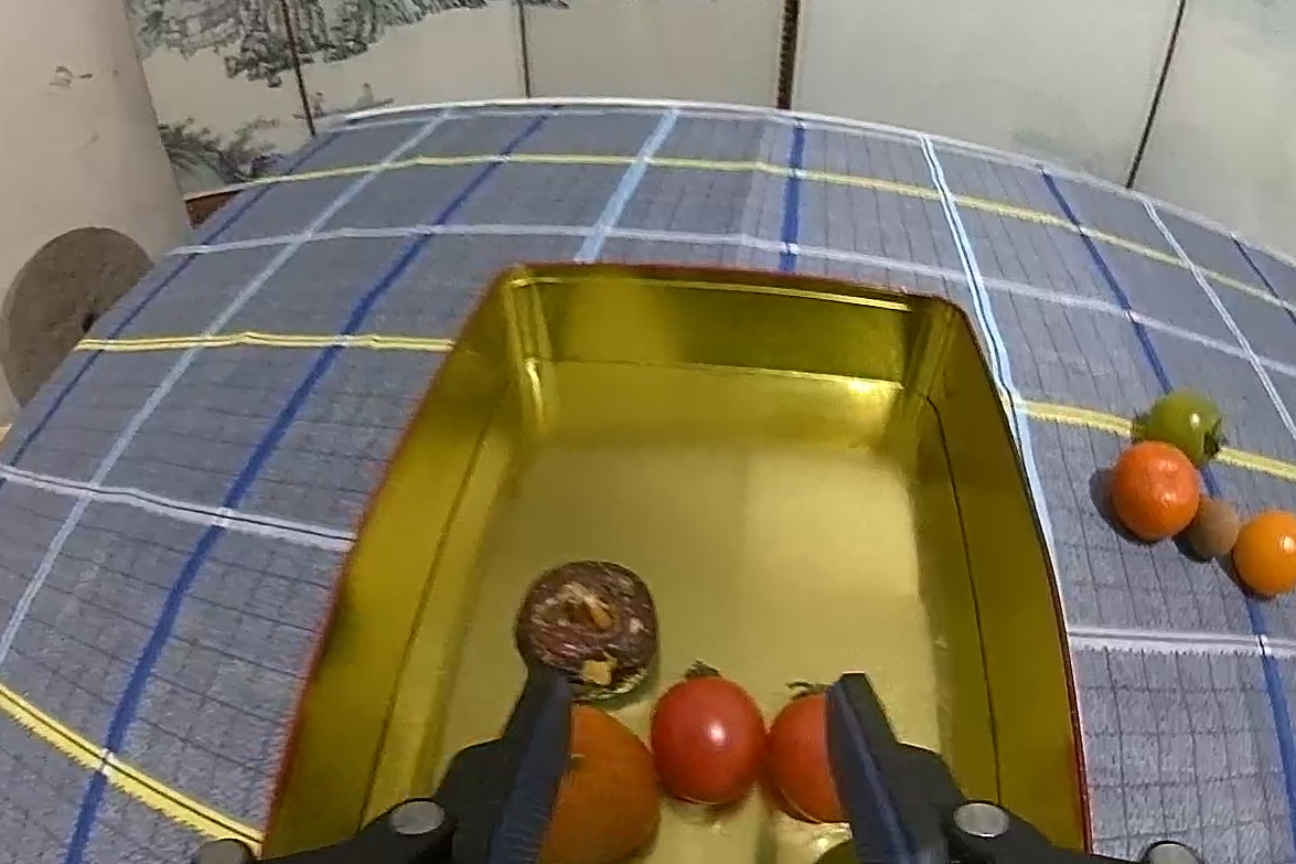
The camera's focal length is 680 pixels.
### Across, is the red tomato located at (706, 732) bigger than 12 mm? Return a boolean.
true

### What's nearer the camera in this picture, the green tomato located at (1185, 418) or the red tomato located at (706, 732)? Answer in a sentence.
From the camera's viewpoint, the closer of the green tomato located at (1185, 418) and the red tomato located at (706, 732) is the red tomato.

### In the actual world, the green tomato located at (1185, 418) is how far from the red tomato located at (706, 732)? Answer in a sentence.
The estimated distance from the red tomato located at (706, 732) to the green tomato located at (1185, 418) is 237 mm.

